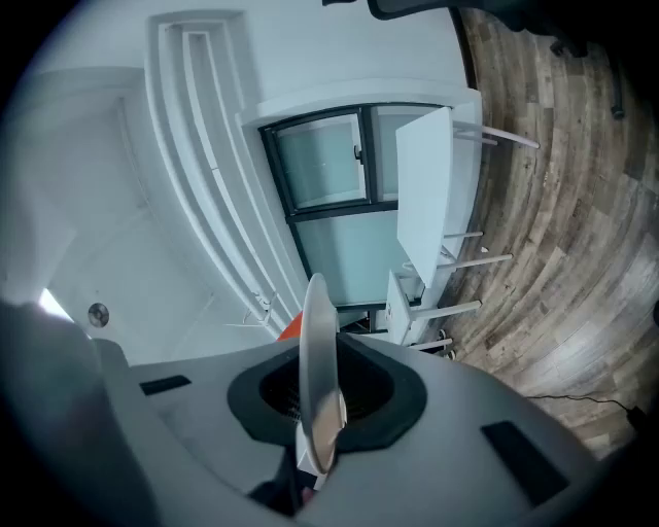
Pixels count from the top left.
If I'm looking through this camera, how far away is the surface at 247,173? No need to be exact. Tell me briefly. 104cm from the camera.
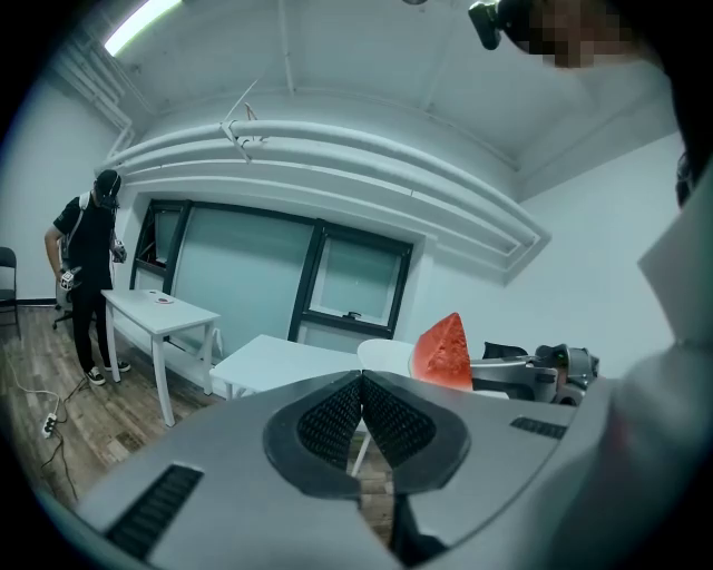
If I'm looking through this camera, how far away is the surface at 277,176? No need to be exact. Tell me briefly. 118cm from the camera.
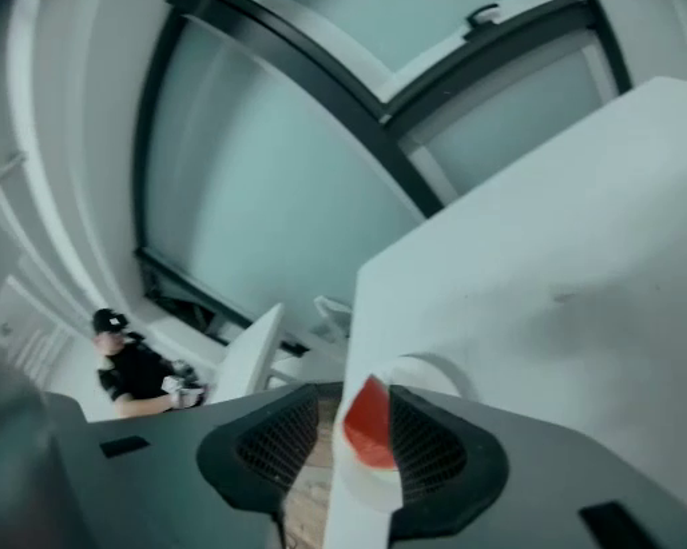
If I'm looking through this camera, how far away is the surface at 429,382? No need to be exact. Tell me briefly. 17cm from the camera.
